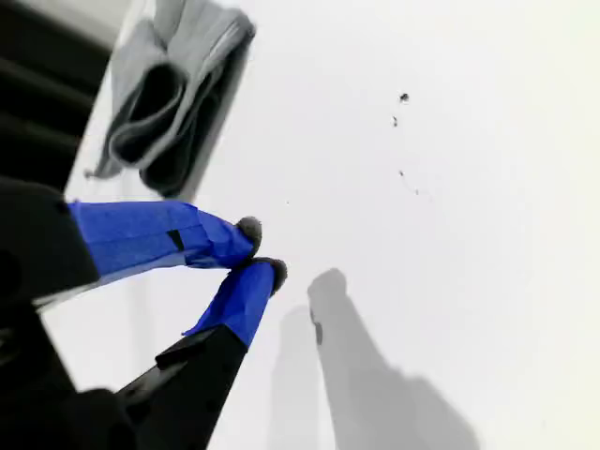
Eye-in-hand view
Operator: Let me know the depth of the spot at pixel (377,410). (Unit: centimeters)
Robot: Depth: 12.6 cm.
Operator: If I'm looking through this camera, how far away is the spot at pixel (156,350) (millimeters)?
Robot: Around 259 mm.
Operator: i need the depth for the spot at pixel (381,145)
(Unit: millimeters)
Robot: Looks like 151 mm.
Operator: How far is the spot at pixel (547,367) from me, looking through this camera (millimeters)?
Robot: I'd say 94 mm.
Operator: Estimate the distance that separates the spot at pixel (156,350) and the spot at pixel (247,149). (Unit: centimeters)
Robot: 13.5 cm
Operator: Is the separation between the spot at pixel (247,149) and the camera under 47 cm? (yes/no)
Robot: Yes
